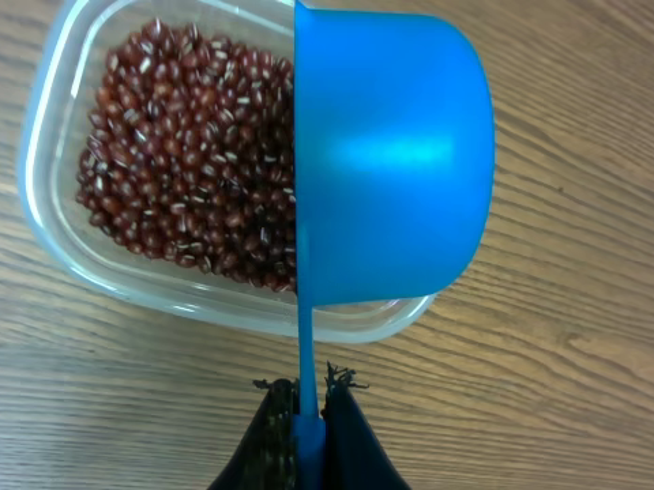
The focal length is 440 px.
**Question:** Compute the depth of pixel (525, 214) in camera coordinates. (Unit: inches) Just the number.
**Answer:** 11.1

**Question:** Depth reading at pixel (632, 87)? (Unit: inches) Just the number.
**Answer:** 11.6

**Question:** Calculate the distance from pixel (104, 467) to pixel (616, 56). (Unit: inches) Just the number.
**Answer:** 15.3

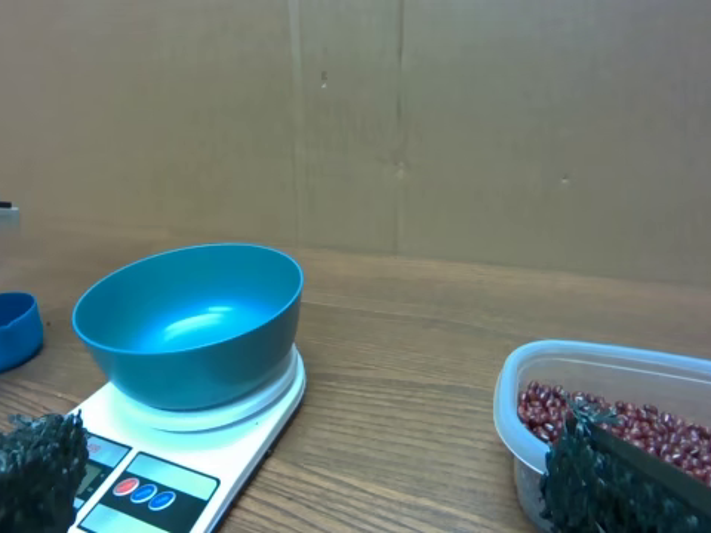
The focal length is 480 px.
**Question:** Compute the depth of pixel (710, 399) in camera coordinates. (Unit: inches) Just the number.
**Answer:** 12.1

**Question:** Depth reading at pixel (85, 308)? (Unit: inches) Just the number.
**Answer:** 13.2

**Question:** Calculate the distance from pixel (126, 163) to pixel (710, 399). (Unit: inches) Just the number.
**Answer:** 30.4

